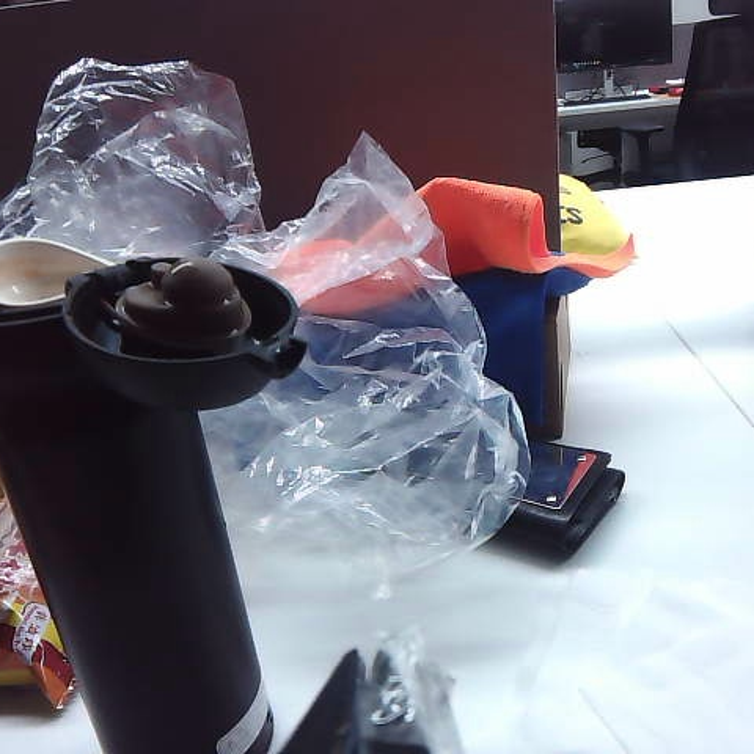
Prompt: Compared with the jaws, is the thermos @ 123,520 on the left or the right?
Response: left

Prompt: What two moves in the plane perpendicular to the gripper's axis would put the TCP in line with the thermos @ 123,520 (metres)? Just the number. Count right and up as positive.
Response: (-0.094, -0.078)

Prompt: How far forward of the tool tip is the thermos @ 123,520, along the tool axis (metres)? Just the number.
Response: 0.108

